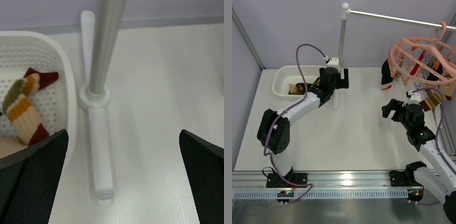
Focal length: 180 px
Laterally, the striped sock at pixel (22, 105) lies away from the gripper tips by 0.155 m left.
Ignoring sideways offset, the striped sock at pixel (22, 105) is ahead of the fingertips along the tool axis by 0.105 m.
